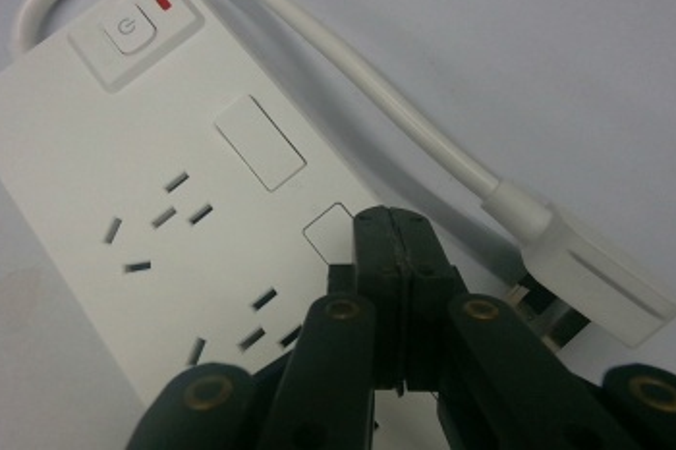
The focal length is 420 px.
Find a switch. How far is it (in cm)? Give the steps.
Position in the image: (128, 26)
Endpoints: (114, 42), (143, 13)
Size in pixels = √((143 - 114)² + (42 - 13)²) = 41 px
Physical size ≈ 1.3 cm
Depth = focal length × physical size / size in pixels = 420 × 1.3 / 41 = 13.3 cm
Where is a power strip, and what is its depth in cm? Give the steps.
Position in the image: (188, 194)
Endpoints: (60, 269), (293, 106)
Size in pixels = √((293 - 60)² + (269 - 106)²) = 284 px
Physical size ≈ 8.2 cm
Depth = focal length × physical size / size in pixels = 420 × 8.2 / 284 = 12.1 cm
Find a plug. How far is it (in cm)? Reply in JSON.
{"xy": [574, 261], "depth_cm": 9.9}
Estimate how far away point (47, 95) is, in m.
0.130
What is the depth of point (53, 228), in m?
0.122
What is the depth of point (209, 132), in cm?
12.3
